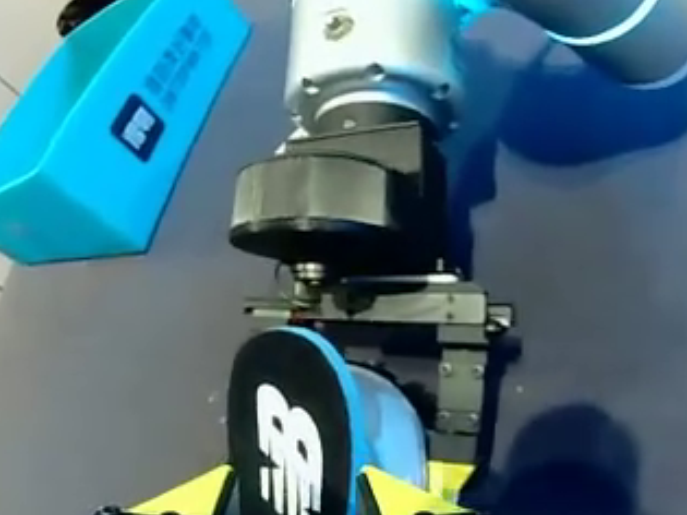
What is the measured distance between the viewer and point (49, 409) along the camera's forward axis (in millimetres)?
369

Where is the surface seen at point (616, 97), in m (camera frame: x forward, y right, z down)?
(0.297, 0.212, -0.126)

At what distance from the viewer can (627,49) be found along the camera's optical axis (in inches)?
7.62

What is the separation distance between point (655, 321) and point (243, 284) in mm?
285

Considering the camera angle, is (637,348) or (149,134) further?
(149,134)

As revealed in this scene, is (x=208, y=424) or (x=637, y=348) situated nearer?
(x=637, y=348)

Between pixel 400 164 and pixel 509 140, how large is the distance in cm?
16.7

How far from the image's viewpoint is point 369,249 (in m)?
0.17

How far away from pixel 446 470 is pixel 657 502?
0.398 feet

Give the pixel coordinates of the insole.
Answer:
(284, 439)

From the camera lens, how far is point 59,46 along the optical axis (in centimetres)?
58.8

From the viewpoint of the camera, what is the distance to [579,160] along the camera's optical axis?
28.5 centimetres

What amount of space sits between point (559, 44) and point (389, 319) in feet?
1.04

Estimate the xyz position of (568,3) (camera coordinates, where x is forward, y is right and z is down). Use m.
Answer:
(0.175, 0.108, -0.121)

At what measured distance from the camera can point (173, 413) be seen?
31.0 cm

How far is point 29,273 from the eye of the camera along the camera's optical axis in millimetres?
517

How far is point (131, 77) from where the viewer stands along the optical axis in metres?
0.40

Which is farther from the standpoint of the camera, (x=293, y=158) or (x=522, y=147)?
(x=522, y=147)
